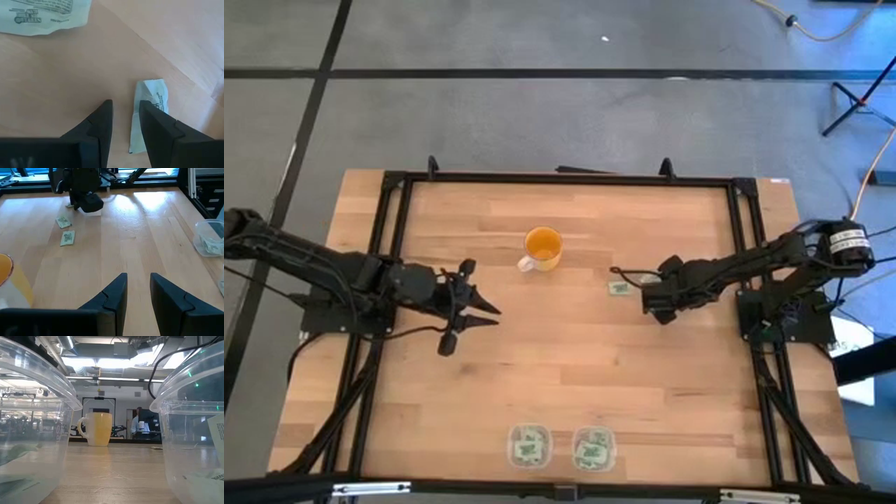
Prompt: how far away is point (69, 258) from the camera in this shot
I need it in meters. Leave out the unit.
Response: 0.37

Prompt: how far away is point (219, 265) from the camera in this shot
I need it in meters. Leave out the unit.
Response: 0.33

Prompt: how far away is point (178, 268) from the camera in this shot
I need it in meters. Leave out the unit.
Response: 0.33

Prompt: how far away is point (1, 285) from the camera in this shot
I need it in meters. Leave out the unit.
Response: 0.20

